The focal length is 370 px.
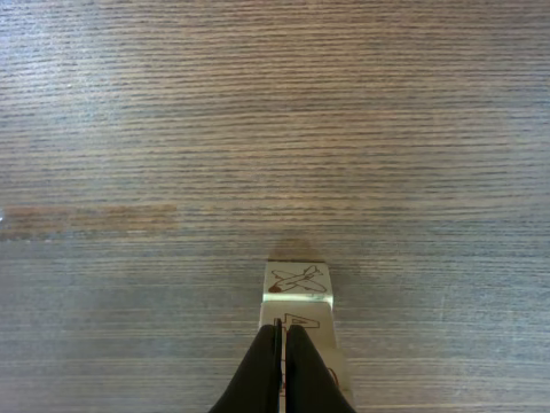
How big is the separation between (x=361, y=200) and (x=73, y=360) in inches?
7.27

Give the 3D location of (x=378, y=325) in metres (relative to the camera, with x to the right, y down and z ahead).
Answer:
(0.056, 0.064, 0.198)

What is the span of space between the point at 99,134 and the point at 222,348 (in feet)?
0.419

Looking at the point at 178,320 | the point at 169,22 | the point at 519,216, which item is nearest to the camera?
the point at 169,22

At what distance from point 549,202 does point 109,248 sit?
0.214m

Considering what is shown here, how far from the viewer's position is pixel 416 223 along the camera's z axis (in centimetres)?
17.7

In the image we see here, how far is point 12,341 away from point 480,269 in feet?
0.843

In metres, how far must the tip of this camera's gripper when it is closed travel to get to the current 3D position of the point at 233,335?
0.117

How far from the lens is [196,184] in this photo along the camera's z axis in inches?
6.85

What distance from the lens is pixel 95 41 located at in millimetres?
154

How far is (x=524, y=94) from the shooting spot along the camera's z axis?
6.09 inches

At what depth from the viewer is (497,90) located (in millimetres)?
155

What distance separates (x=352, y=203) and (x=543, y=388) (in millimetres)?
164

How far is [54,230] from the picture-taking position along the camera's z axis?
185mm

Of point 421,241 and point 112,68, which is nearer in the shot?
point 112,68

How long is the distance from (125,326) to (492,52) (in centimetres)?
22.1

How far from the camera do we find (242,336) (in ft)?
0.668

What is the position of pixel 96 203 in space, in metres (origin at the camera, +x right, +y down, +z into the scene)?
(-0.085, -0.001, 0.179)

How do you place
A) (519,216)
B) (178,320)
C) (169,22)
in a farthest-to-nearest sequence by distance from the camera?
1. (178,320)
2. (519,216)
3. (169,22)

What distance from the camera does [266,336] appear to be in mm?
83

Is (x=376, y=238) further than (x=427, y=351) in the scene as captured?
No

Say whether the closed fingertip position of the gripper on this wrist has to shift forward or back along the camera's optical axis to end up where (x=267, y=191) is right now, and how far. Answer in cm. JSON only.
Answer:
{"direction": "forward", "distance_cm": 7.9}

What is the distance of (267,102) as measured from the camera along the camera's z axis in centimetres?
16.0

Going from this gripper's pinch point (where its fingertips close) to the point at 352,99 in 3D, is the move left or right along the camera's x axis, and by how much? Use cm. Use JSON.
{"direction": "right", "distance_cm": 3.1}

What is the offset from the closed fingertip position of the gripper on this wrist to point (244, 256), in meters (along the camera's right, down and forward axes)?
(-0.017, -0.010, 0.092)

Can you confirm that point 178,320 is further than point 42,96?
Yes

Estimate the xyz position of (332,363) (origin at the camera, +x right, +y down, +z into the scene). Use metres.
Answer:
(0.020, 0.054, 0.127)
